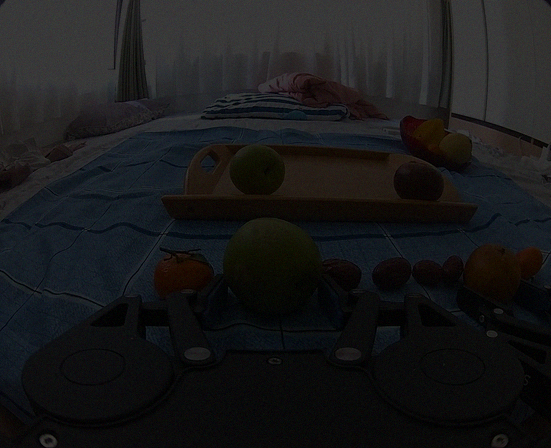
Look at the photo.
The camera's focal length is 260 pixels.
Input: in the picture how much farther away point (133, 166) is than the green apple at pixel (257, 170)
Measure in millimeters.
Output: 140
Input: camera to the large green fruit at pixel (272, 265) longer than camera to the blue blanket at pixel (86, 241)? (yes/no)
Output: no
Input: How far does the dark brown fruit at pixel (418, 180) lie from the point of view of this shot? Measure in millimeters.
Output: 258
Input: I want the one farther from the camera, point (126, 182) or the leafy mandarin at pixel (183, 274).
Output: point (126, 182)
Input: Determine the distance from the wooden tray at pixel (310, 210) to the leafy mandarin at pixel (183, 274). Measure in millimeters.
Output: 145
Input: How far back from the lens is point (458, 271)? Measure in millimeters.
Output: 157
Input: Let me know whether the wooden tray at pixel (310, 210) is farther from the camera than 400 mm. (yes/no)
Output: no
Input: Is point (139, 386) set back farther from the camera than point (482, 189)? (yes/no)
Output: no
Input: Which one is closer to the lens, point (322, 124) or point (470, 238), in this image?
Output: point (470, 238)
